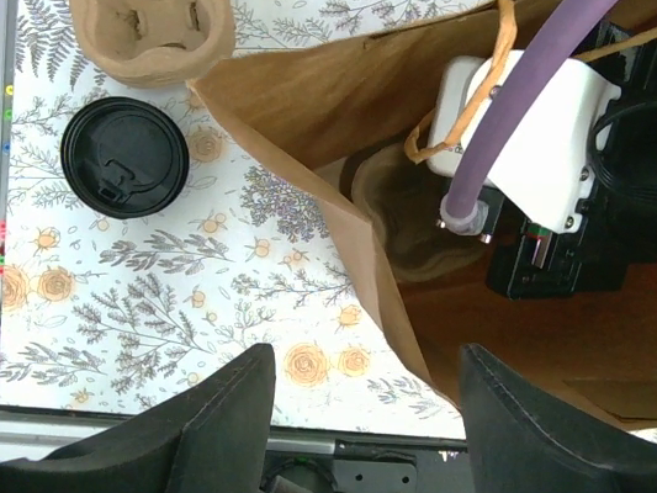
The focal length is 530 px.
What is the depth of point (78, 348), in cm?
44.6
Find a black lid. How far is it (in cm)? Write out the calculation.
Location: (126, 152)
Opposite edges: (67, 129), (183, 187)
Size in the image = sqrt((183 - 67)**2 + (187 - 129)**2) = 130 px
Real size ~ 9.6 cm
Distance = focal length * real size / size in the image = 530 * 9.6 / 130 = 39.1 cm
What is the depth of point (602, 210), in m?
0.23
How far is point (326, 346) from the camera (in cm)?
45.5
